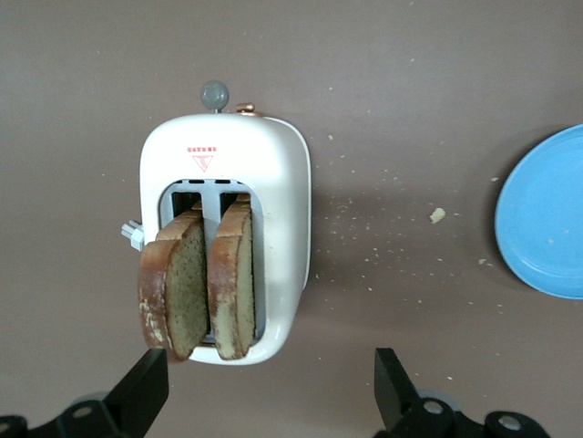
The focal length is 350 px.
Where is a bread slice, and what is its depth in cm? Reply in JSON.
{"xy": [230, 283], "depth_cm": 22.8}
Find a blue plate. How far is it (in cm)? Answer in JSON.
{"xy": [539, 209], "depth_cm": 39.8}
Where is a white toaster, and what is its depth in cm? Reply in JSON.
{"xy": [205, 157], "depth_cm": 27.6}
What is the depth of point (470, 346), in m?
0.457
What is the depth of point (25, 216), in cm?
49.5
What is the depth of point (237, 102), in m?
0.422
